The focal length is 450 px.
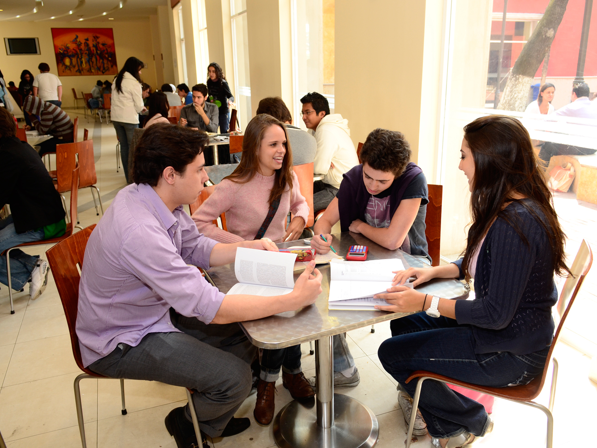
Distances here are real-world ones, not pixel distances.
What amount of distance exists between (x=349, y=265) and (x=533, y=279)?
579 millimetres

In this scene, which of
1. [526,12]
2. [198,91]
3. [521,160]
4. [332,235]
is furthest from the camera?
[198,91]

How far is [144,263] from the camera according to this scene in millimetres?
1347

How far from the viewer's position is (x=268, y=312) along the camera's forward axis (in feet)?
4.35

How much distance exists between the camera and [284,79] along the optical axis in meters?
5.81

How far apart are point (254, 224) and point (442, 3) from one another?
198 cm

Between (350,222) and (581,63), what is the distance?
145 cm

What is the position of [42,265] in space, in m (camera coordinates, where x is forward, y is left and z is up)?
(3.19, 1.79, -0.29)

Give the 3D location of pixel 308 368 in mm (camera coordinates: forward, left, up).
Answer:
(2283, -53, -736)

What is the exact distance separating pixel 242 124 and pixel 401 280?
7.76 m

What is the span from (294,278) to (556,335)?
827mm

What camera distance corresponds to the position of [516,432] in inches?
72.0

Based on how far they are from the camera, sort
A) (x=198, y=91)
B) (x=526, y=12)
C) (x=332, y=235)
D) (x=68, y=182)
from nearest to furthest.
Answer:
(x=332, y=235), (x=526, y=12), (x=68, y=182), (x=198, y=91)

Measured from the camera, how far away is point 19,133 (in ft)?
14.3

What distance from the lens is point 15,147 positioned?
2.80 m

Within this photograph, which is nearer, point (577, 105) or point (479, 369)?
point (479, 369)

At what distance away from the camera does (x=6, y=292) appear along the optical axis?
3.25 meters

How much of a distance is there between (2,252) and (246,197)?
175 centimetres

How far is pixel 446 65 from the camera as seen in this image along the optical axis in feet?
9.88

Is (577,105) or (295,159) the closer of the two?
(577,105)

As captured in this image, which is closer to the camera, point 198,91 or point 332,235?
point 332,235

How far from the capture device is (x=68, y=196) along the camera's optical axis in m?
5.76

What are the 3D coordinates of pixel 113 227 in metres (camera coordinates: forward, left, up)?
(1.39, 0.57, -0.01)
